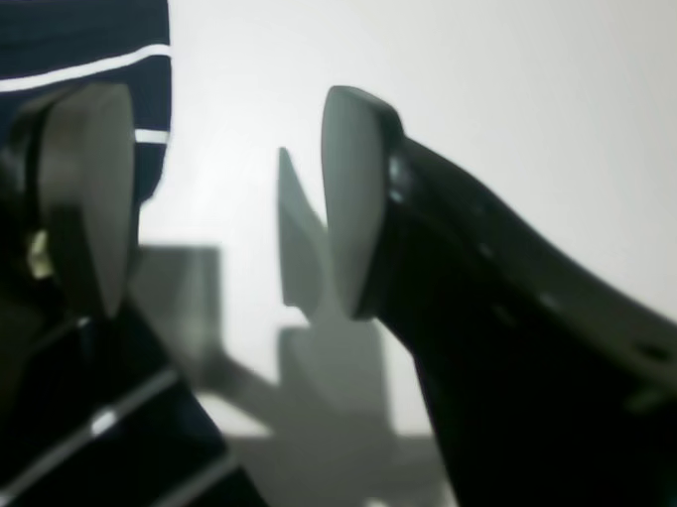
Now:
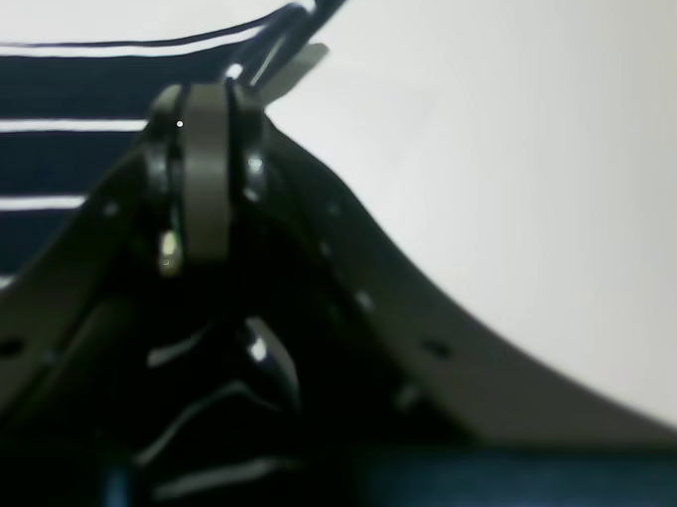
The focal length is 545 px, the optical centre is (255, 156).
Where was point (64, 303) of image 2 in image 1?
on the gripper
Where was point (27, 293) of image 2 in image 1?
on the gripper
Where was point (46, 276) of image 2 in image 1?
on the gripper
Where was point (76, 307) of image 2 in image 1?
on the gripper
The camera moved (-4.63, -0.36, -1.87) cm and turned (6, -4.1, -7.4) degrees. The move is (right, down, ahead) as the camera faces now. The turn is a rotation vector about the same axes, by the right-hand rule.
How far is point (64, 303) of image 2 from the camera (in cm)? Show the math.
Same point in image 1: it moves with the camera, so can't triangulate
Estimated depth ≈ 6.5 cm
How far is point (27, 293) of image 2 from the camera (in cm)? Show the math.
Same point in image 1: it moves with the camera, so can't triangulate
Estimated depth ≈ 6.8 cm
